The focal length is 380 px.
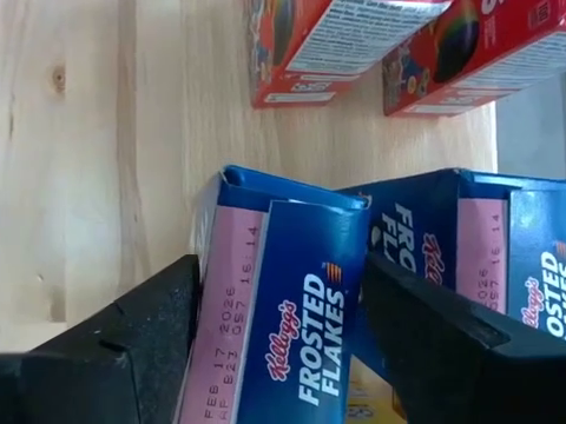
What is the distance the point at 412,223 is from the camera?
0.422 ft

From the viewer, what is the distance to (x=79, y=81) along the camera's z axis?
0.769ft

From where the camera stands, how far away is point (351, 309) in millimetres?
94

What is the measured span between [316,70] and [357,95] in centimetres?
7.8

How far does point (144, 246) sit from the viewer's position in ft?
0.794

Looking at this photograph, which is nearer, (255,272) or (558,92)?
(255,272)

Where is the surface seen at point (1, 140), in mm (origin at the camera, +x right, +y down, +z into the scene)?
(-174, -44, 222)

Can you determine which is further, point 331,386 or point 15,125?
point 15,125

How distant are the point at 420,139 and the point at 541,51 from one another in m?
0.103

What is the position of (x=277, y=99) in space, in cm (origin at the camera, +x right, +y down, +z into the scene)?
(-0.3, -5.9, 20.1)

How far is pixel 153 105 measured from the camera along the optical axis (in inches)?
9.66

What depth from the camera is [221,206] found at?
0.291 ft

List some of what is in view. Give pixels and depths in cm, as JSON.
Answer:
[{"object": "blue cereal box", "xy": [285, 307], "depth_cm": 8.8}]

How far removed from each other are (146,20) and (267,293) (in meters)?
0.231

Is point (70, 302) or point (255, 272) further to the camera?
point (70, 302)

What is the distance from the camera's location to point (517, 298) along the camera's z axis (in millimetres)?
106

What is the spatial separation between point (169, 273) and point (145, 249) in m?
0.166

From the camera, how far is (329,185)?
0.743ft
